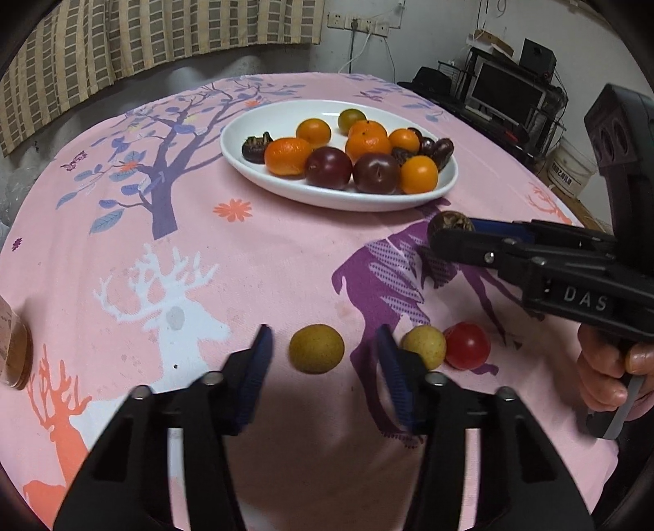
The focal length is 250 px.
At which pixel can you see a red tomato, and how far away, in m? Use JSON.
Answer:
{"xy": [467, 351], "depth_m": 0.116}

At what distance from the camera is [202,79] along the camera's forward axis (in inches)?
27.19

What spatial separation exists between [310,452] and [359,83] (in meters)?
0.714

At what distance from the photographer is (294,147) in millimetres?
193

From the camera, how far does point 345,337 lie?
142mm

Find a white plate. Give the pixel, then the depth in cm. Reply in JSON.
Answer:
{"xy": [339, 200], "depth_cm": 16.7}

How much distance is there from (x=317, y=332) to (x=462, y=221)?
0.111 meters

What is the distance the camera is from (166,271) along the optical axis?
0.153 metres

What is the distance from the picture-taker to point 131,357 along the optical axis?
0.374 feet

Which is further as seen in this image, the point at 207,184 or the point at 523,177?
the point at 523,177

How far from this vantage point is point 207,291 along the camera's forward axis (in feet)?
0.488

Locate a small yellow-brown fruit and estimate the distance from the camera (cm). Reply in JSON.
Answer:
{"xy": [317, 348], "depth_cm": 11.7}

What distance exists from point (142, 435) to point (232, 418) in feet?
0.096

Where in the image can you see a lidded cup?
(12,351)

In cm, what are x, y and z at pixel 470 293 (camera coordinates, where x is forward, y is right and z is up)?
(16.7, 11.2, -1.9)

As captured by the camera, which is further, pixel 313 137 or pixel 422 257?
pixel 313 137

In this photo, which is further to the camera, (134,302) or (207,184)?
(207,184)

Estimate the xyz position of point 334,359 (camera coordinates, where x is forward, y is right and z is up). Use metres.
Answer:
(0.120, 0.005, -0.045)

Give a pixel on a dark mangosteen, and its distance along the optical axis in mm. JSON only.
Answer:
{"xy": [450, 223], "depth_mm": 139}

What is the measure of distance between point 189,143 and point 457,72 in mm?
1488

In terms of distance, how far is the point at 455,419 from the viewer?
55 mm

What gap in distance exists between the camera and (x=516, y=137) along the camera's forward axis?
2.358 feet
